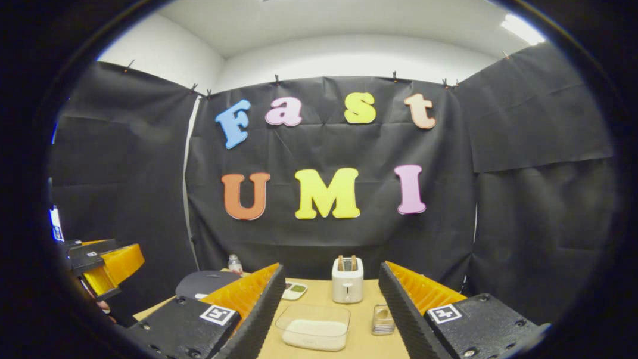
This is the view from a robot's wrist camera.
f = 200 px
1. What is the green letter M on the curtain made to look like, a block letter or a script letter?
The M is actually yellow, not green, and it is a chunky block-style letter.
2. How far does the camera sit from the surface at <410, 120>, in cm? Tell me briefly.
112.8 centimetres or so.
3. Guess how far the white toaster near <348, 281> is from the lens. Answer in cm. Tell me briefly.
Close to 61.8 centimetres.
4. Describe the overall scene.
A gripper with orange-lined jaws reaches toward a light wooden table in front of black curtains, and part of another orange and black device shows at the left. Colourful letters hang on the curtain in two rows, and various items sit on the table below. The view is a round fisheye image with dark corners, and a white wall and ceiling show above the curtains.
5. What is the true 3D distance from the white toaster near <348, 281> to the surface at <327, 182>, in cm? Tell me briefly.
62.3 centimetres
